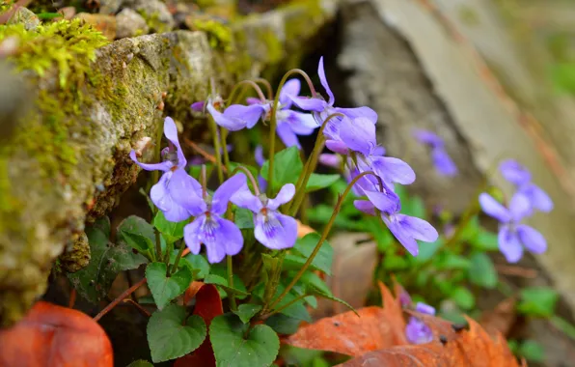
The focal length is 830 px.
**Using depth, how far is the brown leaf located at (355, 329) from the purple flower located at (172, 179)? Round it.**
Approximately 8 centimeters.

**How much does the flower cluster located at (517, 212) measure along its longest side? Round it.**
I'd say 4 centimeters.

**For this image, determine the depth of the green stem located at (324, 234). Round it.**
Close to 21 centimeters.

